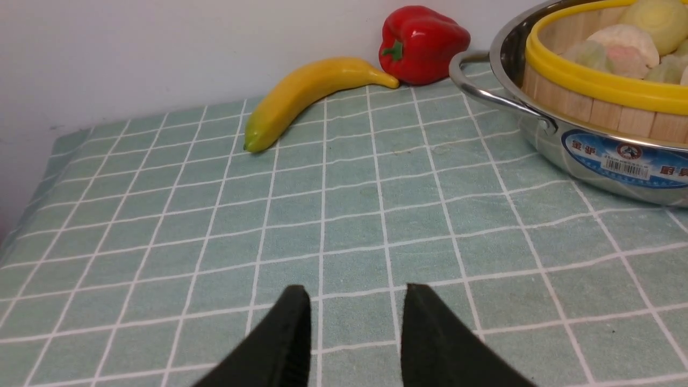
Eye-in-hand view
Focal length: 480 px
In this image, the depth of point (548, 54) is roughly 0.311 m.
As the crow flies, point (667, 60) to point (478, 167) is 0.160 m.
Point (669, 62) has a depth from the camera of 0.365 m.
